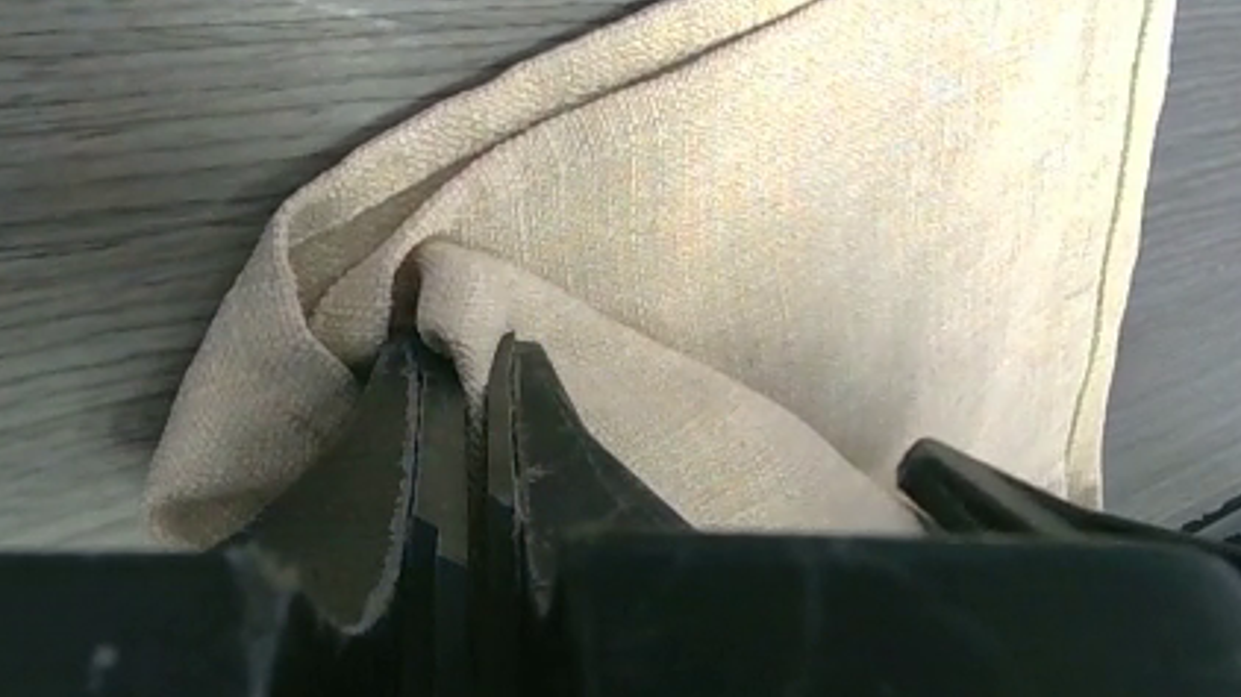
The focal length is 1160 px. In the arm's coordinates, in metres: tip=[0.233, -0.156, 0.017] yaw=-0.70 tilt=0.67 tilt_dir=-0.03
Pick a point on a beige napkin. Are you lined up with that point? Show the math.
Beige napkin: pixel (804, 216)
Going straight down, the gripper lands at: (437, 330)
Gap right in the image: about 0.067 m
Gap up in the image: about -0.001 m
Image right, in the arm's axes = (cos(yaw), sin(yaw)) = (cos(-0.70), sin(-0.70)) = (0.765, -0.644)
Image up, in the arm's axes = (-sin(yaw), cos(yaw)) = (0.644, 0.765)
Move = gap right * image right + gap up * image up = 0.067 * (0.765, -0.644) + (-0.001) * (0.644, 0.765) = (0.051, -0.044) m
Target = tip + move = (0.233, -0.156) + (0.051, -0.044) = (0.284, -0.200) m
Distance to move = sqrt(0.051^2 + (-0.044)^2) = 0.067 m
Lined up (within 0.02 m)? 0.067 >= 0.02, so no
